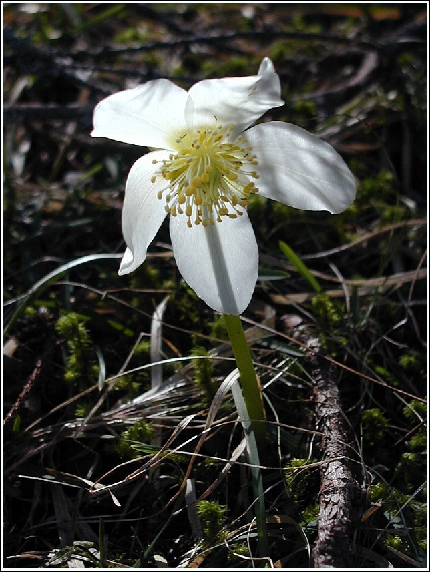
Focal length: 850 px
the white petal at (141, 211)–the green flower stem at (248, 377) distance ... 5.1 cm
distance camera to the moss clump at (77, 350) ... 25.6 cm
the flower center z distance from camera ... 21.4 cm
